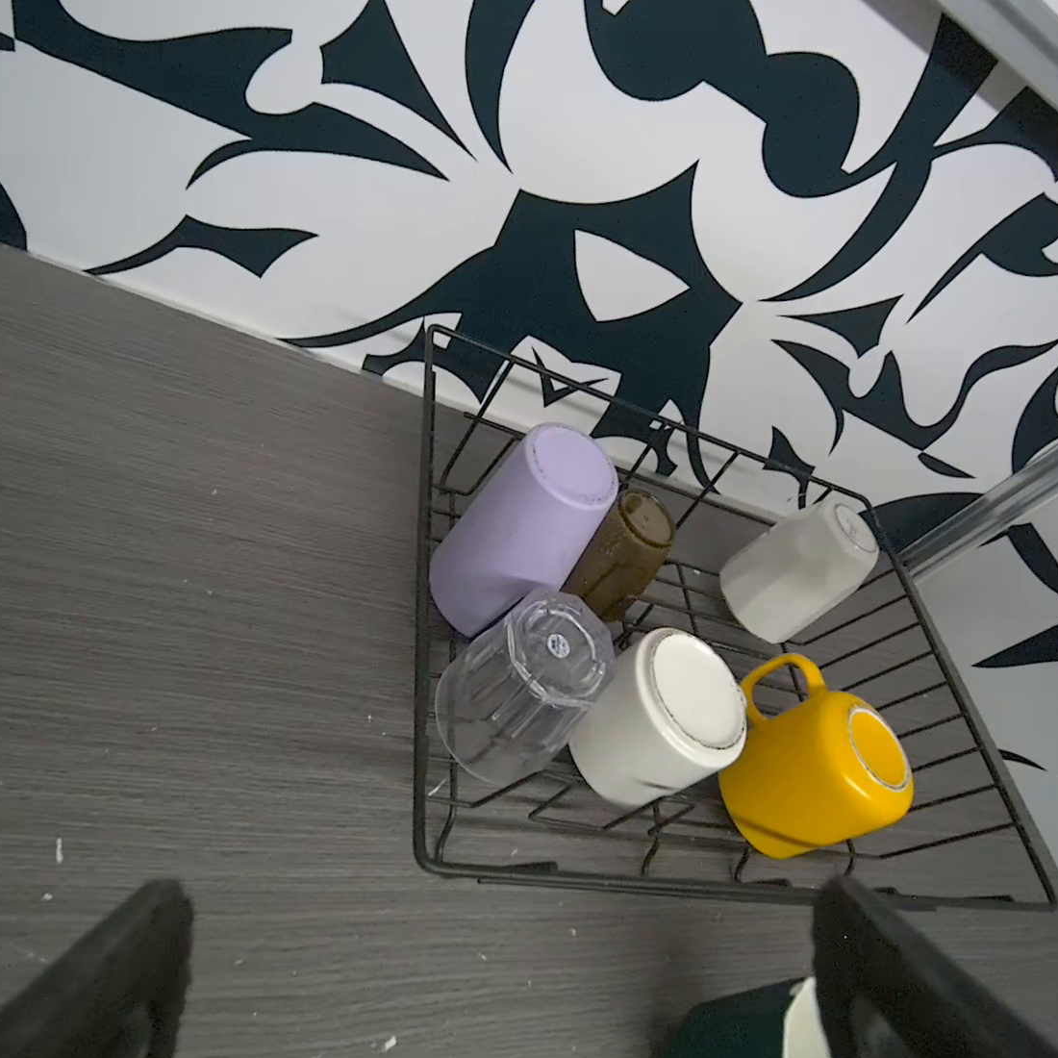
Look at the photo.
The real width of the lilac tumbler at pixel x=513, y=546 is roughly 7 cm.
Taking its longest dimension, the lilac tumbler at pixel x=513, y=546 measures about 14 cm.
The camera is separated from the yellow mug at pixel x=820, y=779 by 40 cm.
